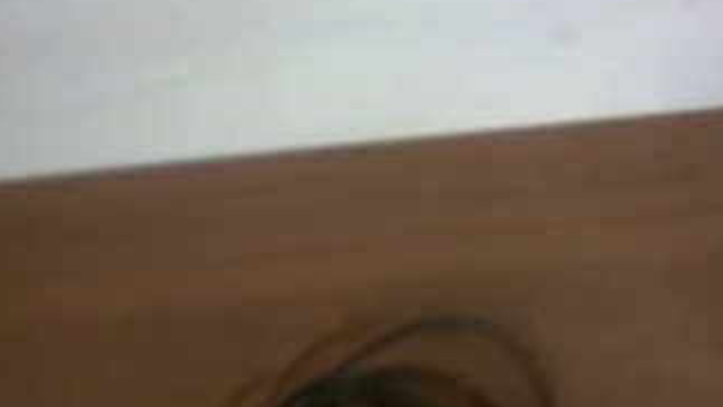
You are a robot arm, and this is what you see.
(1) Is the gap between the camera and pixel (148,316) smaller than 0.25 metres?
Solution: Nope
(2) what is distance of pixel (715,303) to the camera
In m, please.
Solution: 0.57 metres
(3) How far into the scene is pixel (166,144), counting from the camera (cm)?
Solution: 61 centimetres
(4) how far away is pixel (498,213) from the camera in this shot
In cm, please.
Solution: 61 centimetres
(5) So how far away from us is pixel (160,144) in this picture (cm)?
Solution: 61 centimetres
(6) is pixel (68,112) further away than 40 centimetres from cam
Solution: Yep
